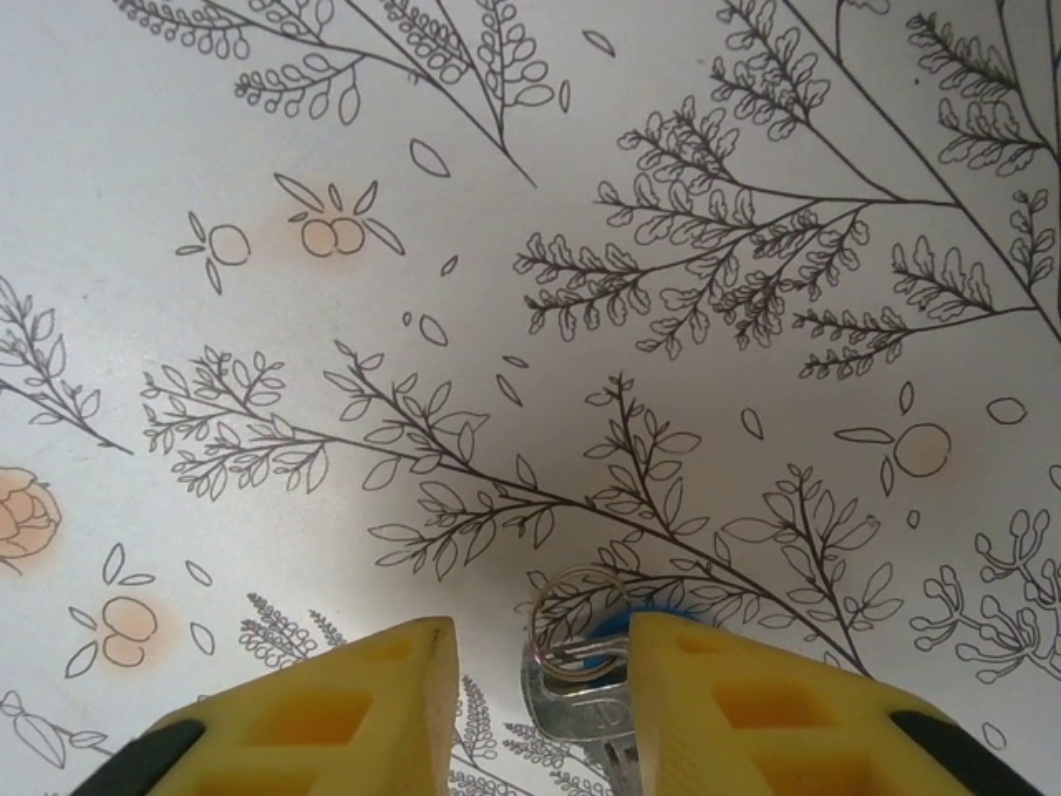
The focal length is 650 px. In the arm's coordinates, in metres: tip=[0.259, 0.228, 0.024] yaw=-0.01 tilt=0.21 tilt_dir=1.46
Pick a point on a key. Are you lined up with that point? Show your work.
Key: at (605, 630)
Spot straight below the gripper: (540, 597)
Gap right in the image ≈ 0.011 m
Gap up in the image ≈ -0.007 m
Image right, in the arm's axes = (cos(yaw), sin(yaw)) = (cos(-0.01), sin(-0.01)) = (1.000, -0.010)
Image up, in the arm's axes = (-sin(yaw), cos(yaw)) = (0.010, 1.000)
Move = gap right × image right + gap up × image up = 0.011 × (1.000, -0.010) + (-0.007) × (0.010, 1.000) = (0.011, -0.007) m
New position = tip + move = (0.259, 0.228) + (0.011, -0.007) = (0.270, 0.221) m
Length of the move = √(0.011² + (-0.007)²) = 0.013 m
Lined up (within 0.02 m)? 0.013 < 0.02, so yes
